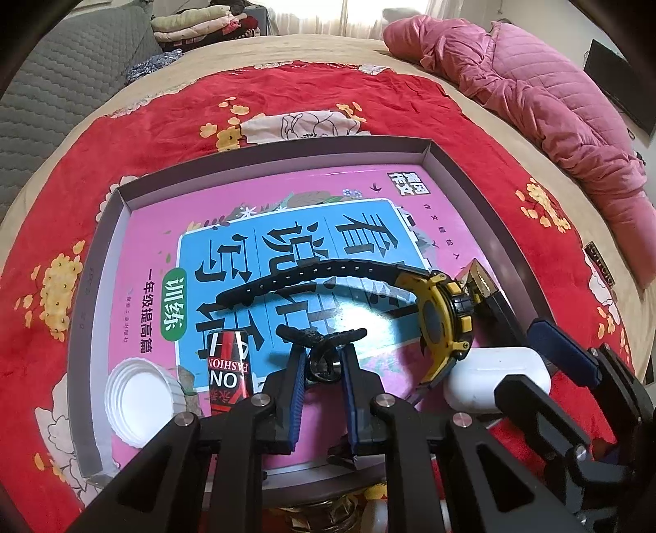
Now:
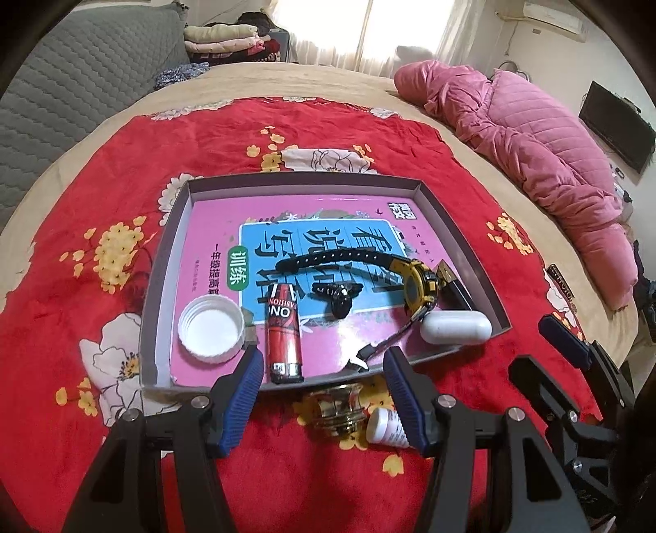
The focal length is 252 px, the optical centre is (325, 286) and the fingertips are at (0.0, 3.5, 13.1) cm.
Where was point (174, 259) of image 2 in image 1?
[104, 298]
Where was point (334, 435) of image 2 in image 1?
out of view
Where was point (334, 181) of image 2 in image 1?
[309, 151]
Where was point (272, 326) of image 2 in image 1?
[214, 403]
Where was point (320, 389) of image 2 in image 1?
[289, 506]
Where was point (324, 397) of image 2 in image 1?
[295, 515]
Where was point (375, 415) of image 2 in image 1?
[370, 510]
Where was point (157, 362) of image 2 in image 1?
[97, 443]
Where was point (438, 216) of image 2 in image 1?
[460, 187]
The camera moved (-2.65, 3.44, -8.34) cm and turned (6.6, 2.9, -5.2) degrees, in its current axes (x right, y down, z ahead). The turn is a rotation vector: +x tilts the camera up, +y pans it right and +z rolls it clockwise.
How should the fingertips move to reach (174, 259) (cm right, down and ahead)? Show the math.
Same point in image 1: (104, 298)
Lens distortion: too large to triangulate
Estimated depth ≈ 20.2 cm
Right of the camera ≈ -14.0 cm
Down from the camera ≈ -2.5 cm
From the fingertips = (right, down, depth) - fingertips = (-14.0, -2.5, 20.2) - (0.0, 3.5, 13.1) = (-14.0, -6.0, 7.1) cm
If I closed now, would that point be between the fingertips? no
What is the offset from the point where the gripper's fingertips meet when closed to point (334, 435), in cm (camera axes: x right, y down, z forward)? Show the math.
Same point in image 1: out of view, so can't triangulate
Estimated depth ≈ 14.2 cm
Right of the camera ≈ 0.6 cm
Down from the camera ≈ 9.6 cm
From the fingertips = (right, down, depth) - fingertips = (0.6, 9.6, 14.2) - (0.0, 3.5, 13.1) = (0.6, 6.1, 1.1) cm
If I closed now, would that point be between the fingertips? no
